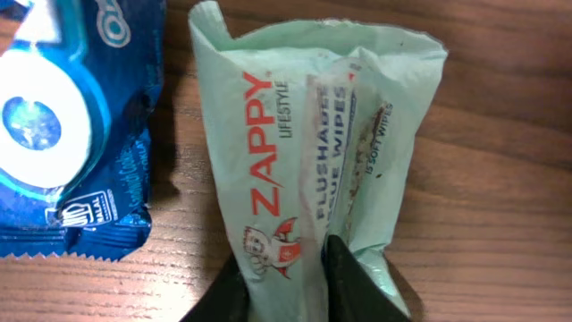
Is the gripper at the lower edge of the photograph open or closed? The gripper is at least partly open, as its dark fingertips are apart.
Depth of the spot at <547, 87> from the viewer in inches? ~4.6 inches
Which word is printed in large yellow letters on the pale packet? The large lettering is red rather than yellow, and it reads "ZAPPY".
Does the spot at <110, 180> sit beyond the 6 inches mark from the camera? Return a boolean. false
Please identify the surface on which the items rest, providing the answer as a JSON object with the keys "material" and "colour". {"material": "wood or wood-effect", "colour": "brown"}
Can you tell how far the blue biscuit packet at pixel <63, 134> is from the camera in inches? ~2.4 inches
